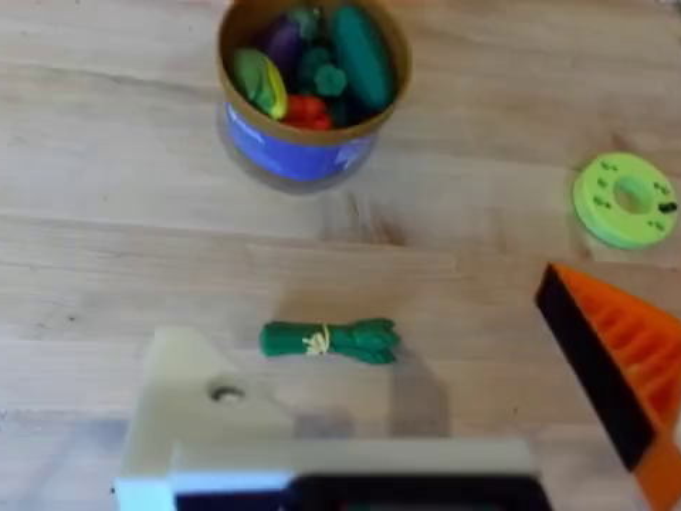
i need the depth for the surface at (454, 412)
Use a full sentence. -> From where the picture was taken, the surface at (454, 412) is about 396mm away.
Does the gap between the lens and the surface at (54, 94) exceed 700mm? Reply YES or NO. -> NO
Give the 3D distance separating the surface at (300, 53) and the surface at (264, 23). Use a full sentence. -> The surface at (264, 23) lies at a distance from the surface at (300, 53) of about 36mm.
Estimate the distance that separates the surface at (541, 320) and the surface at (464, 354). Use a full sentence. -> As the crow flies, the surface at (541, 320) to the surface at (464, 354) is 75mm.
